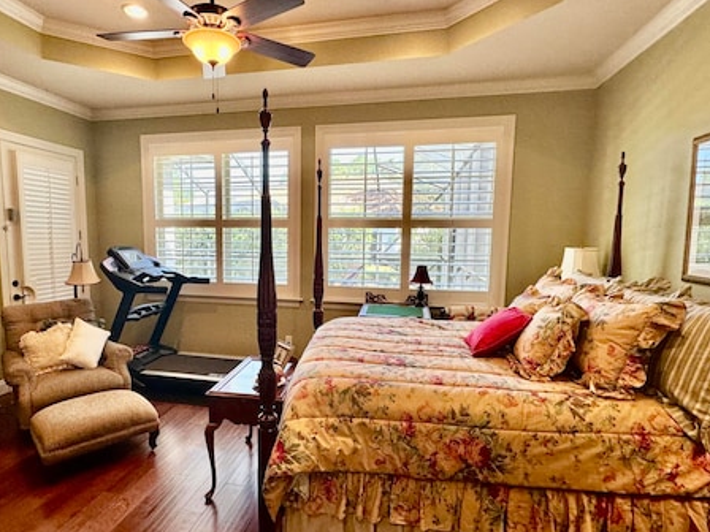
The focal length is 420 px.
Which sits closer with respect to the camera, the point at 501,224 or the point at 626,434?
the point at 626,434

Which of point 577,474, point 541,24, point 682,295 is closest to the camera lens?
point 577,474

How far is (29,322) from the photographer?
2.96 metres

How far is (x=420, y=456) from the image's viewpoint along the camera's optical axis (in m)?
1.59

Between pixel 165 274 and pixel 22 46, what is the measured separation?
204 cm

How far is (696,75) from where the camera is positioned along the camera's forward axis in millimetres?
2507

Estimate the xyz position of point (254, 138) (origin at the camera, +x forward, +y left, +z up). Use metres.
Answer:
(4.19, 1.05, 1.29)

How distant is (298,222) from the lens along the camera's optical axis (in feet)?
13.7

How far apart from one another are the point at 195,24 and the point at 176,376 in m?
2.87

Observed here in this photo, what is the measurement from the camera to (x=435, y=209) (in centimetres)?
400

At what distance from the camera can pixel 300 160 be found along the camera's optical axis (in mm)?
4101

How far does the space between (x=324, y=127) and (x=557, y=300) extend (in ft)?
8.81

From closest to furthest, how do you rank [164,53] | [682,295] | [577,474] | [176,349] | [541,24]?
1. [577,474]
2. [682,295]
3. [541,24]
4. [164,53]
5. [176,349]

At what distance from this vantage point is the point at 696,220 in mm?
2422

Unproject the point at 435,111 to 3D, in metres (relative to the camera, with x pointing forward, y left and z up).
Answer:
(3.92, -0.70, 1.40)

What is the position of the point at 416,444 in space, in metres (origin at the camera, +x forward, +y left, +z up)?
(1.59, -0.22, -0.68)

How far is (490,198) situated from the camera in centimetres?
393

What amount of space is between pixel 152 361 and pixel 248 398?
7.64 ft

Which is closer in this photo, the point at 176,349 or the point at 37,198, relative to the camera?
the point at 37,198

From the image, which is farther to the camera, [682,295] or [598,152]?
[598,152]

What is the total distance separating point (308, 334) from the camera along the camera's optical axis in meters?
4.24

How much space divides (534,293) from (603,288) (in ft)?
1.90

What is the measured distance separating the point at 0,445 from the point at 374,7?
159 inches
